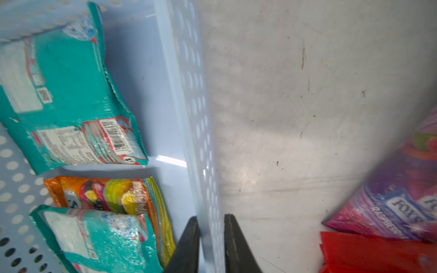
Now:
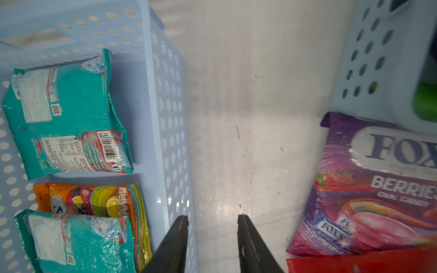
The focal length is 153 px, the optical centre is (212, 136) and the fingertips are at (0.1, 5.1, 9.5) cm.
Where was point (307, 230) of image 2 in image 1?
[368, 205]
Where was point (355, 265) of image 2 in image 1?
[422, 254]
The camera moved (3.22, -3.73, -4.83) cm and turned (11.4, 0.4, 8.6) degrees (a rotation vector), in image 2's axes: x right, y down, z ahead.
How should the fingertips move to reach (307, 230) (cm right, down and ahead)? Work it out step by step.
Same point in image 1: (368, 205)
Lens distortion: small
With the camera's turn undone = (368, 205) rotated by (-11.4, -0.4, -8.6) degrees = (393, 217)
Parallax in x = 393 − 307 = 86 px
Pixels from centre = 393 − 212 = 181 px
Depth = (focal length × move right − pixels from centre × move ahead) / parallax = (153 × 3.22 − 181 × (-4.83)) / 86 = (492.66 − (-874.23)) / 86 = 1366.89 / 86 = 15.9 cm
Right of the camera ≈ 10.0 cm
Down from the camera ≈ 9.1 cm
From the fingertips = (right, down, depth) − fingertips = (10.0, 9.1, 15.9) − (0.1, 5.1, 9.5) = (9.9, 4.0, 6.4) cm
Between the fingers? no
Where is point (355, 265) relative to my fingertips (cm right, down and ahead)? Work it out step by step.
Same point in image 1: (422, 254)
Lens distortion: small
With the camera's turn undone = (422, 254) rotated by (-11.4, -0.4, -8.6) degrees = (476, 268)
Parallax in x = 476 − 355 = 121 px
Pixels from centre = 476 − 212 = 264 px
Depth = (focal length × move right − pixels from centre × move ahead) / parallax = (153 × 3.22 − 264 × (-4.83)) / 121 = (492.66 − (-1275.12)) / 121 = 1767.78 / 121 = 14.6 cm
Right of the camera ≈ 13.7 cm
Down from the camera ≈ 11.5 cm
From the fingertips = (right, down, depth) − fingertips = (13.7, 11.5, 14.6) − (0.1, 5.1, 9.5) = (13.6, 6.4, 5.1) cm
Between the fingers? no
